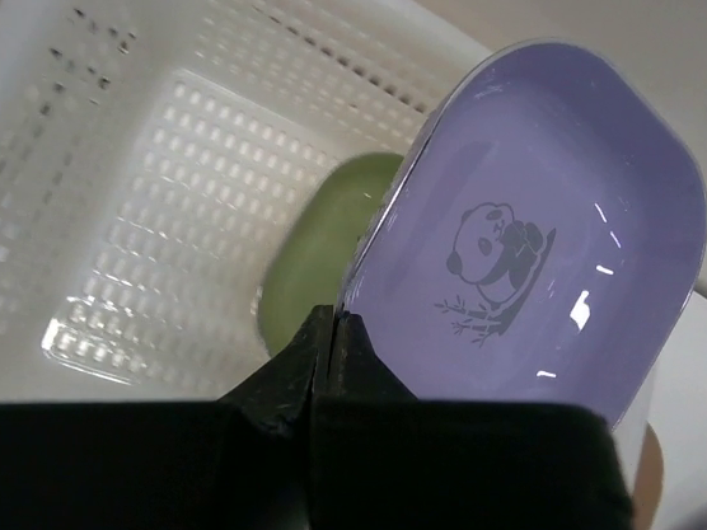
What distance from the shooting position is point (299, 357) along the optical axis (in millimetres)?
102

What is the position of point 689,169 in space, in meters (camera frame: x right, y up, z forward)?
(0.134, 0.038, 0.197)

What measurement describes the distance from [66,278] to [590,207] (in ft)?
0.861

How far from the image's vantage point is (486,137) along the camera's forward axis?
18.8 cm

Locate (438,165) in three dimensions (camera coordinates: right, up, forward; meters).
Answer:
(0.031, 0.036, 0.184)

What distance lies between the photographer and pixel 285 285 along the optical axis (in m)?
0.270

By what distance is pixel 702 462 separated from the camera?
44.3 centimetres

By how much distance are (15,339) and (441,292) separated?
0.211 meters

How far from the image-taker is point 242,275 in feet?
0.997

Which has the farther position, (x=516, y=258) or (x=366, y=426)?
(x=516, y=258)

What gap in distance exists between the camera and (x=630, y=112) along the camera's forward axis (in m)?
0.190

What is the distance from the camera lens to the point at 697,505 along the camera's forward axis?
17.06 inches

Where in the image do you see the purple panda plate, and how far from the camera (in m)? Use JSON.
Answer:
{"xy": [535, 249], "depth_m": 0.205}

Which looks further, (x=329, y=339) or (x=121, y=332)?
(x=121, y=332)

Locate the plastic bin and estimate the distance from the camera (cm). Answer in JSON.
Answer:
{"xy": [141, 198], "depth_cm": 28.7}

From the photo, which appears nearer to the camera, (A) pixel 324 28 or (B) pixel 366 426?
(B) pixel 366 426

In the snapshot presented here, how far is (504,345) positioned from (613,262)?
61 mm

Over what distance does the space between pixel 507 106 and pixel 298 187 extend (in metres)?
0.165

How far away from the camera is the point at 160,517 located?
0.099 feet
